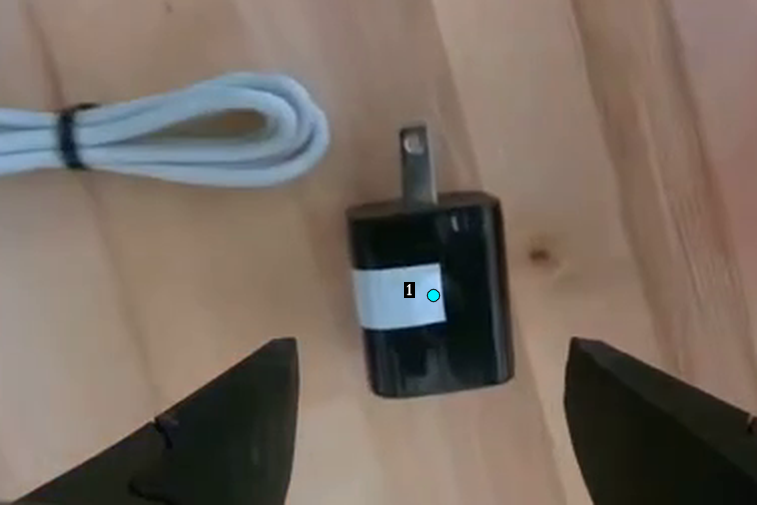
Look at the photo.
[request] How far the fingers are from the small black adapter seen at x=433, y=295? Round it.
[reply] approximately 4 centimeters
